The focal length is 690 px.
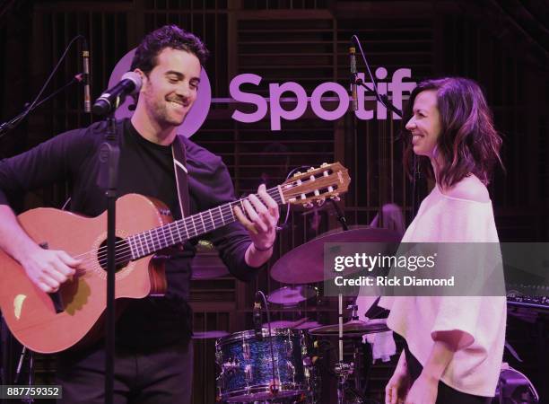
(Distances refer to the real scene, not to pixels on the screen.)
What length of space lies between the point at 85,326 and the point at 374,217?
13.7 feet

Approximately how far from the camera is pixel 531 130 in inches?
253

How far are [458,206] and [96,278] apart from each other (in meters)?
1.41

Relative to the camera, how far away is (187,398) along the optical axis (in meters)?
2.69

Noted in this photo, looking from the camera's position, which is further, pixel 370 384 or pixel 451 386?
pixel 370 384

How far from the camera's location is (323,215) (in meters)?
6.43

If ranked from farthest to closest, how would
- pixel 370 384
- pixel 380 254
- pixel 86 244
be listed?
1. pixel 370 384
2. pixel 380 254
3. pixel 86 244

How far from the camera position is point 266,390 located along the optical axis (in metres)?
4.92

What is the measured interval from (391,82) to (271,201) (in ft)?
13.2

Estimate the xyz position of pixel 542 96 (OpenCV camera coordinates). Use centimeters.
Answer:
(249, -98, 640)

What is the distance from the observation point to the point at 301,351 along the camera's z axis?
512 cm

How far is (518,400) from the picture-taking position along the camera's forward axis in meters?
4.83

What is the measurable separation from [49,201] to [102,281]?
4014 mm

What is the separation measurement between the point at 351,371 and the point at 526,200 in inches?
103

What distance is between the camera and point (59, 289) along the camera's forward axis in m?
2.74

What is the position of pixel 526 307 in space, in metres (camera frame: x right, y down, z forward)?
(1.69, 0.71, 4.63)

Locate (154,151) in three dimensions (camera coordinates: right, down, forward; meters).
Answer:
(-0.49, -0.21, 2.85)

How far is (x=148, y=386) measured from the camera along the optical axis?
2623 mm

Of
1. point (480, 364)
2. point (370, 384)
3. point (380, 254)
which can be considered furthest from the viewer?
point (370, 384)

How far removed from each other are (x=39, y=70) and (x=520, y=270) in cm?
470

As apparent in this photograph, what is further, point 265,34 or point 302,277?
point 265,34

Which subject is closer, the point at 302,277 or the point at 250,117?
the point at 302,277

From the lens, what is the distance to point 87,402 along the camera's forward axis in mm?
2541
